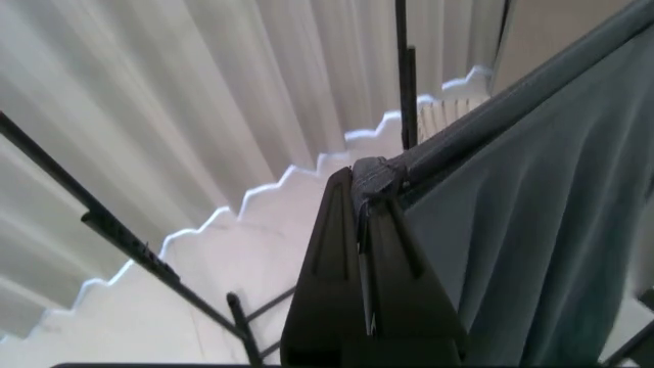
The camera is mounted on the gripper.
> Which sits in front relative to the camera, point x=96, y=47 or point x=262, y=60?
point x=96, y=47
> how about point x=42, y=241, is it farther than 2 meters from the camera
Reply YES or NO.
NO
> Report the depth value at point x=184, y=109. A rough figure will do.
around 1.2 meters
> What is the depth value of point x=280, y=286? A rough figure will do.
around 1.3 meters
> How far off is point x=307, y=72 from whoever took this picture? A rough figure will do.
around 1.3 meters
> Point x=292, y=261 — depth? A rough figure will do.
around 1.3 meters
